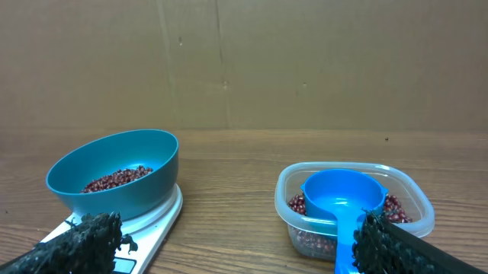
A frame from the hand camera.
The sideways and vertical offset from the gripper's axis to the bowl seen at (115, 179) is 19.5 cm to the left and 14.6 cm down.
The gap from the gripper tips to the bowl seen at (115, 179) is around 34.3 cm.
